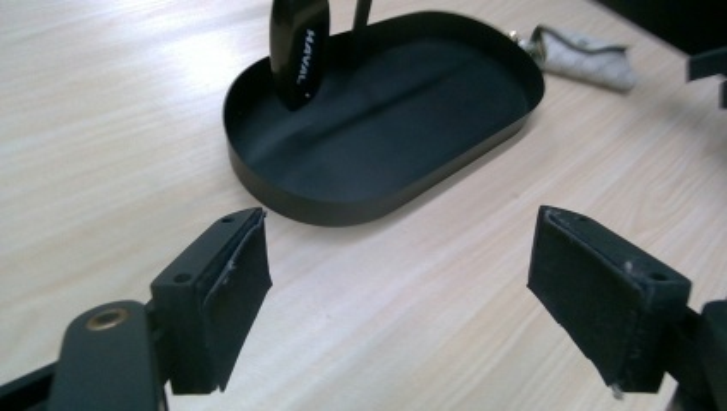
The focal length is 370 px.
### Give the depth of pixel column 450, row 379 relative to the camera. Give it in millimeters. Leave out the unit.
206

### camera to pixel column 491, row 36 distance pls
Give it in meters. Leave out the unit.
0.376

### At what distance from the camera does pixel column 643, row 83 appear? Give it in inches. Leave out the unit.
16.5

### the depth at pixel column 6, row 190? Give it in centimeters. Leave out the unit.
22.2

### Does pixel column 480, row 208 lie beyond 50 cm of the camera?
Nope.

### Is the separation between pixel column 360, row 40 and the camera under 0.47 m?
Yep.

